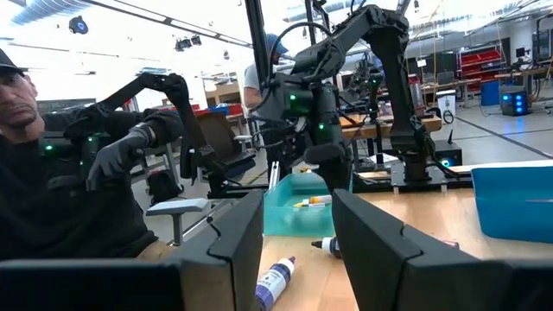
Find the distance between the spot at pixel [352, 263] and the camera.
8.6cm
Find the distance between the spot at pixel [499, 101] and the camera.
526.1cm
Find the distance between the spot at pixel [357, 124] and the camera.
208.5cm
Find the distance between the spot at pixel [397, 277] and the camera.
6.2cm
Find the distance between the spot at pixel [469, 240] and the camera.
45.6cm
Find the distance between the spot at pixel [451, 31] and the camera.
494.7cm
